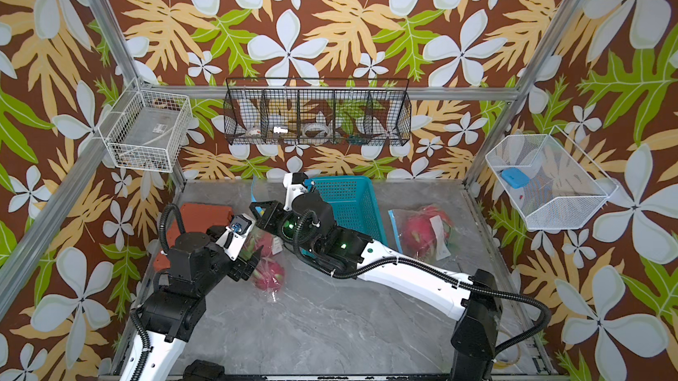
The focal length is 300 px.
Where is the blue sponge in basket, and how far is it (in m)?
(515, 177), 0.871 m
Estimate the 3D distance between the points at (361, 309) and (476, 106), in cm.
76.1
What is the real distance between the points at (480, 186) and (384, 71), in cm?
62.5
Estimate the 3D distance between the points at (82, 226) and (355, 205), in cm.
83.7
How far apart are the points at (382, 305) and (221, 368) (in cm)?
48.1
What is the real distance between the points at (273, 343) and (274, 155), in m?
0.673
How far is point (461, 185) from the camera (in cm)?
124.0
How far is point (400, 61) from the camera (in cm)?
88.3
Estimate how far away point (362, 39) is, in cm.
83.7
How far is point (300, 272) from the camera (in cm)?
97.6
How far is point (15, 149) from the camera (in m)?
0.554
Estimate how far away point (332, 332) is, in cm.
85.9
